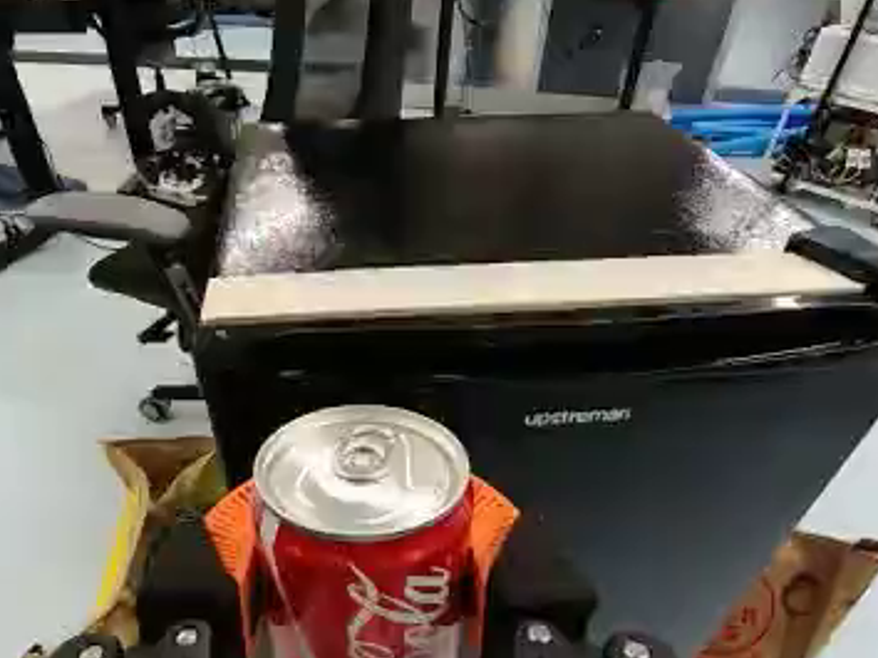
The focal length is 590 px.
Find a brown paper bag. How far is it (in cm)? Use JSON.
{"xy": [817, 577], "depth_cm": 84.3}
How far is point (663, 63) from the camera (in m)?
2.71
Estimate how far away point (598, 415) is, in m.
0.39
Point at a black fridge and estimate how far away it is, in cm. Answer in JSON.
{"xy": [668, 418], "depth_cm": 40.0}
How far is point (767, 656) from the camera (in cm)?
89.5
